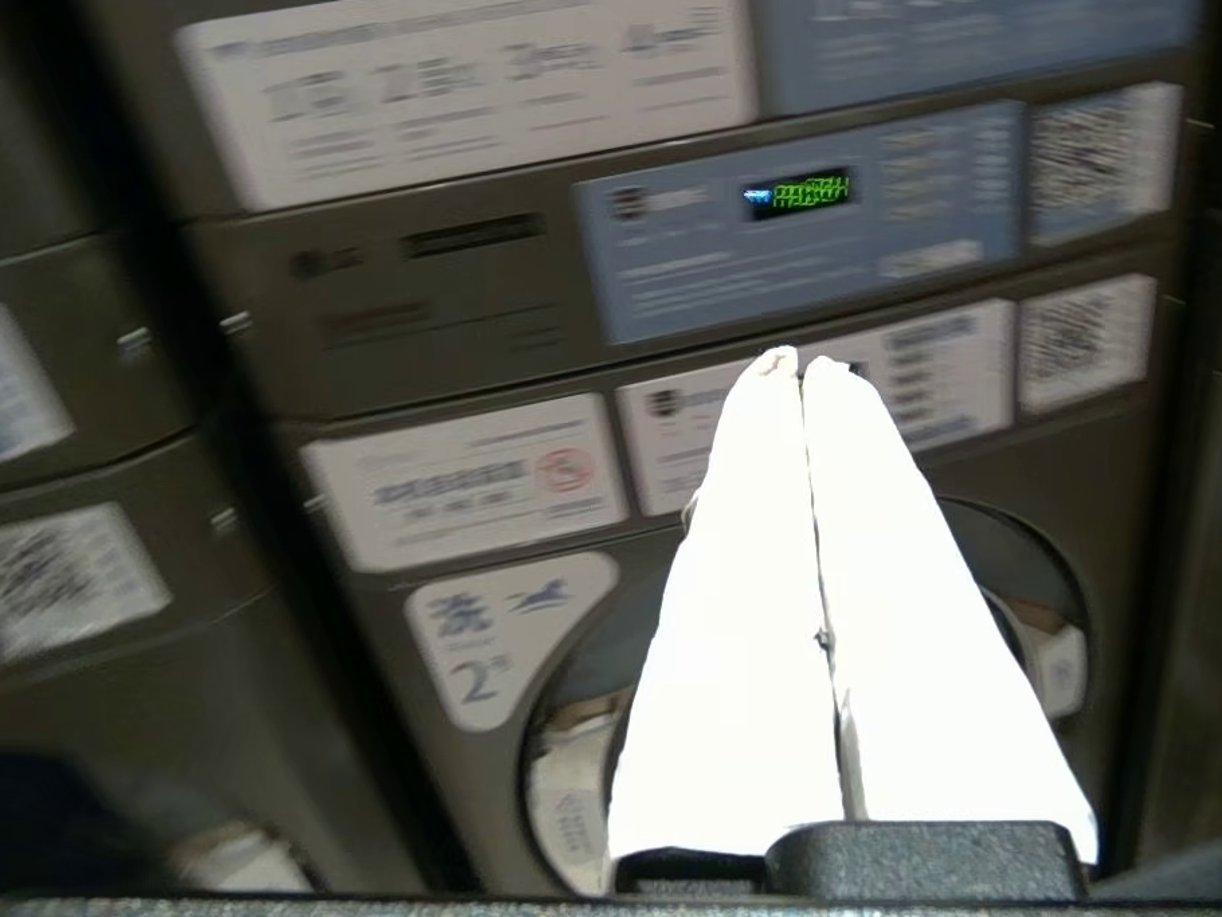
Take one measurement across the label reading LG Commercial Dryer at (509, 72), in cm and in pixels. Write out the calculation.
Actual size ≈ 29.4 cm
Endpoints: (208, 119), (747, 35)
Size in pixels = √((747 - 208)² + (119 - 35)²) = 546 px
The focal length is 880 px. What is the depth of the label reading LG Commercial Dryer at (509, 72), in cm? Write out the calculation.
Depth = focal length × actual size / size in pixels = 880 × 29.4 / 546 = 47.4 cm
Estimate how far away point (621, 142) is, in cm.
50.7
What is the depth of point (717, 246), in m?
0.547
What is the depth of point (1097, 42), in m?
0.553
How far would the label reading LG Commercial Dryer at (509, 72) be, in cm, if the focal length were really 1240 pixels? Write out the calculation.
Depth = focal length × actual size / size in pixels = 1240 × 29.4 / 546 = 66.8 cm
